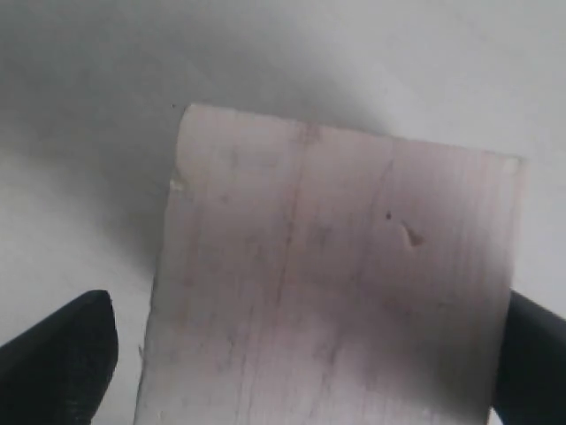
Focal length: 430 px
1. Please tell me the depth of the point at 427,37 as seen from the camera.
173 millimetres
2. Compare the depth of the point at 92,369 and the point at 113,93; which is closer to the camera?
the point at 92,369
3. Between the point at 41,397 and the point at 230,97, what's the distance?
121 millimetres
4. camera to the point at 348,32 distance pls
173 millimetres
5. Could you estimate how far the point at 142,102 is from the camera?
175 millimetres
